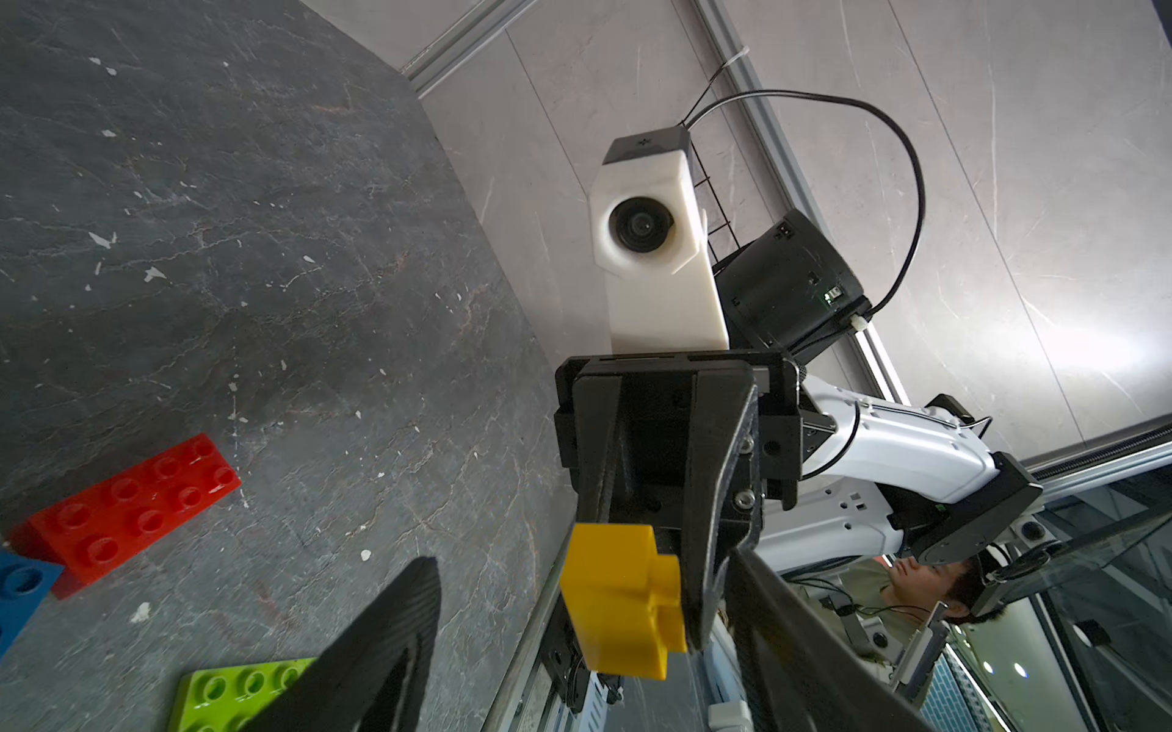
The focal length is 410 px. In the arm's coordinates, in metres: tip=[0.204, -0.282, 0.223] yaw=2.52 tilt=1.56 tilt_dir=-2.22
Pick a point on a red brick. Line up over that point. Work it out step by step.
Red brick: pixel (133, 501)
Spot straight below the gripper: (584, 581)
Offset right in the picture ≈ -0.066 m
Offset up in the picture ≈ 0.066 m
Picture right, in the arm's axes = (cos(yaw), sin(yaw)) = (cos(2.52), sin(2.52)) = (-0.813, 0.582)
Picture up, in the arm's axes = (-sin(yaw), cos(yaw)) = (-0.582, -0.813)
Move = offset right * picture right + offset up * picture up = -0.066 * (-0.813, 0.582) + 0.066 * (-0.582, -0.813) = (0.015, -0.092) m
Target = tip + move = (0.204, -0.282) + (0.015, -0.092) = (0.219, -0.374) m
Length of the move = sqrt(0.015^2 + (-0.092)^2) = 0.093 m
Already lined up (within 0.02 m)? 0.093 >= 0.02, so no
